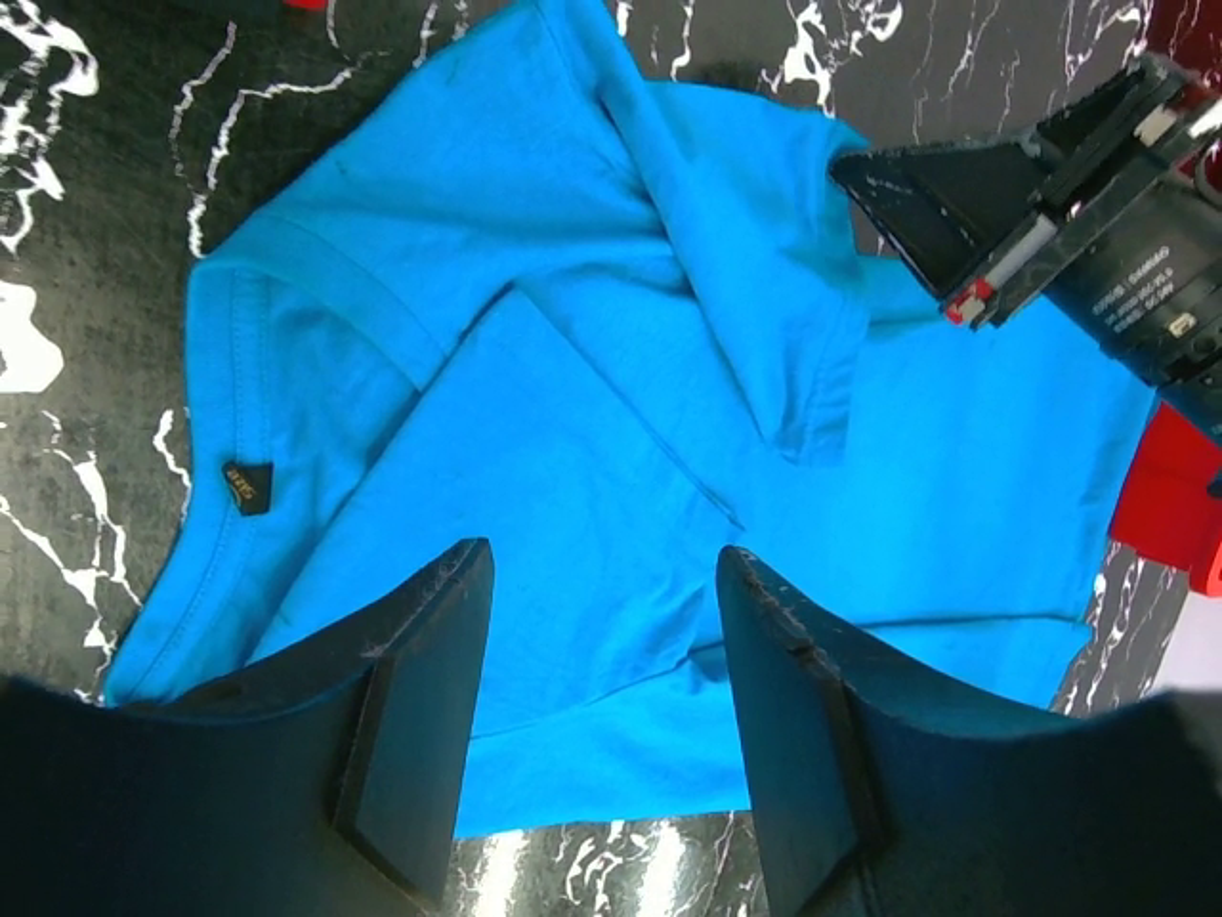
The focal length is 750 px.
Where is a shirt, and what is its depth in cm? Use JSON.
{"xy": [575, 362], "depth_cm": 29.1}
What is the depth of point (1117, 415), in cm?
52.2
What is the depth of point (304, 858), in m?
0.066
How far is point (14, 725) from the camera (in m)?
0.036
